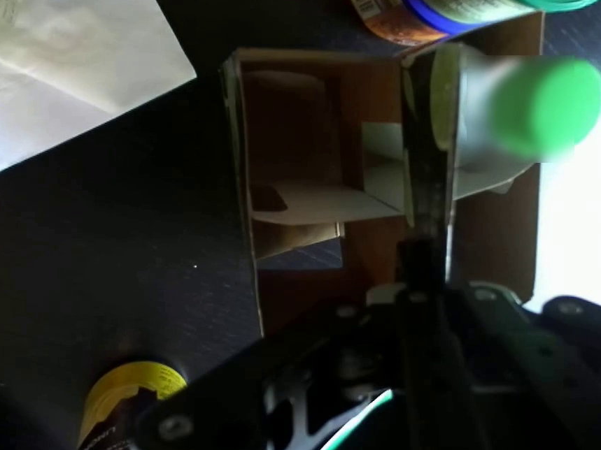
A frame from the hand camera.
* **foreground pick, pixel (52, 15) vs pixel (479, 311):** pixel (479, 311)
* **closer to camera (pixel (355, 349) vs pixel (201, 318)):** pixel (355, 349)
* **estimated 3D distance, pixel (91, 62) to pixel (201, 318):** 15.3 centimeters
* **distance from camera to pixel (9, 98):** 25.4 centimeters
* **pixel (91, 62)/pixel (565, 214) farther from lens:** pixel (565, 214)
